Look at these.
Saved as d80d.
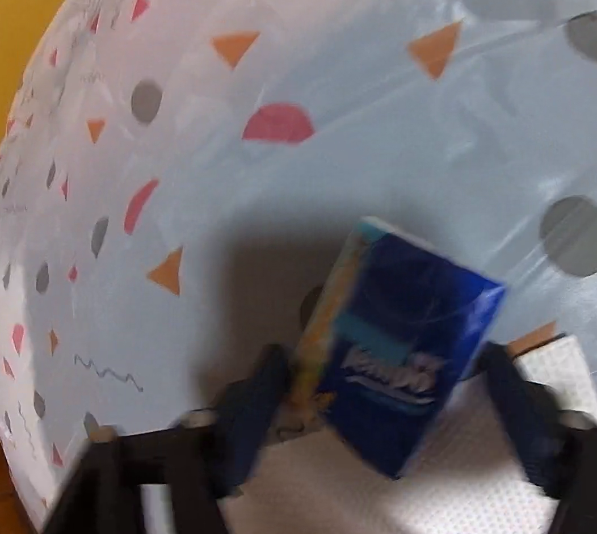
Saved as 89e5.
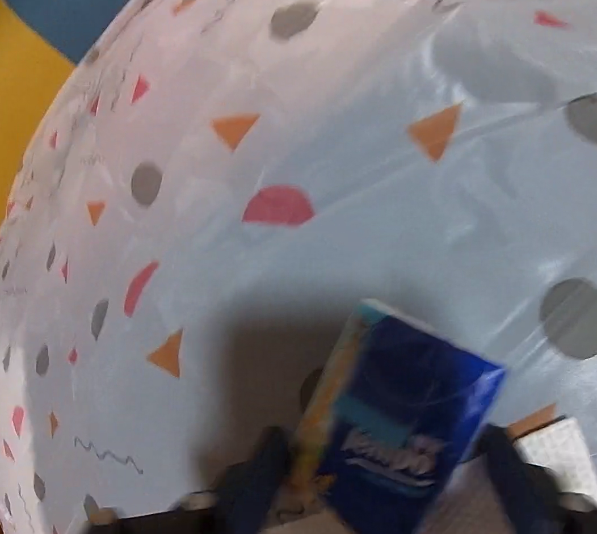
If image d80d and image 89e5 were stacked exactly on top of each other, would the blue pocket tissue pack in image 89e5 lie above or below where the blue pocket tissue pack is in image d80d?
below
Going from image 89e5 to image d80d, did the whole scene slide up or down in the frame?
up
